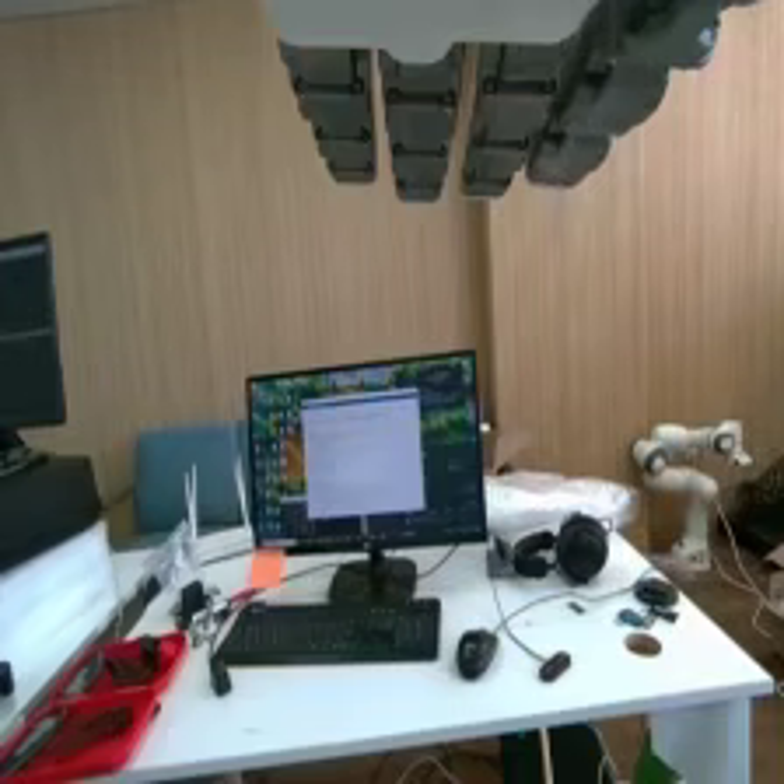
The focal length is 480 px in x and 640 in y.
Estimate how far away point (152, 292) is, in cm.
282.7
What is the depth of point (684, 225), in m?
2.735
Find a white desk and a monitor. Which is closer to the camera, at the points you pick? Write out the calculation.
White desk: at (351, 719), depth ≈ 78.1 cm
Monitor: at (365, 453), depth ≈ 111.5 cm
Depths: 78.1 < 111.5
Closer: white desk
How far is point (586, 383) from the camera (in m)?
2.704
